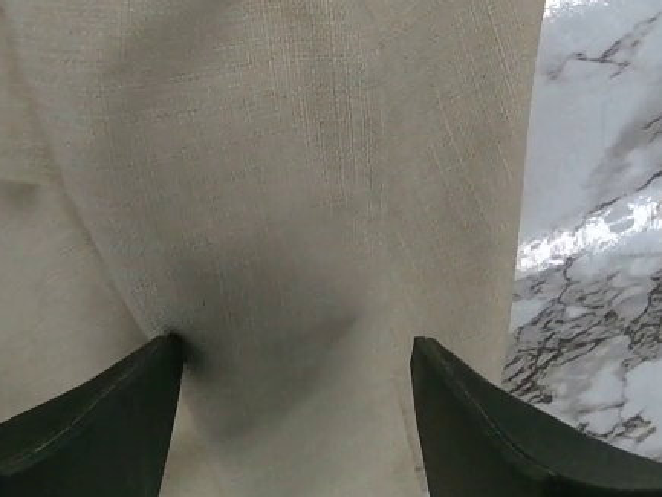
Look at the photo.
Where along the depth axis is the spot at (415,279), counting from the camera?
18.1cm
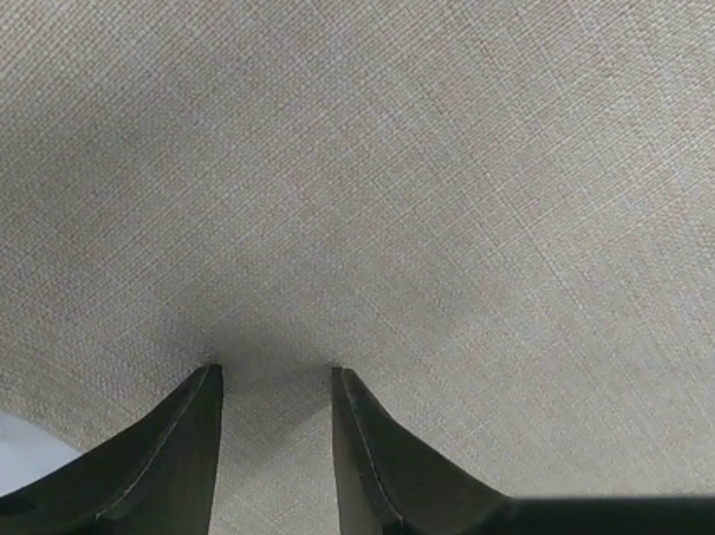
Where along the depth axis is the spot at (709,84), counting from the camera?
13.3cm
